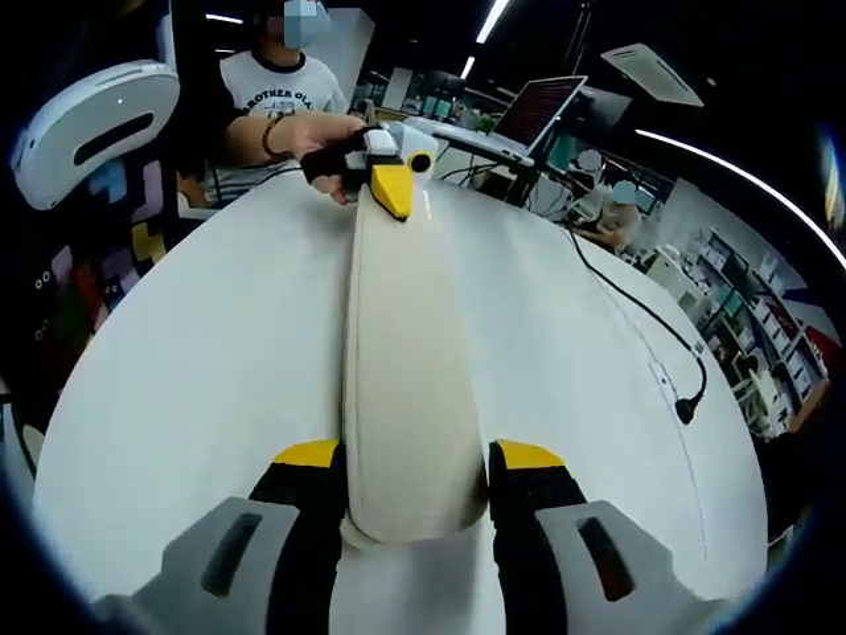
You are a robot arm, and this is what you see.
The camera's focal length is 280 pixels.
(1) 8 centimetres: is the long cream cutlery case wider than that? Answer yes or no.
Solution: No.
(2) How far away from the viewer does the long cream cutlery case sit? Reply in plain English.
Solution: Approximately 12.2 centimetres.
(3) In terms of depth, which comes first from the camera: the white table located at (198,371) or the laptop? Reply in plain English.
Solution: The white table is nearer the lens.
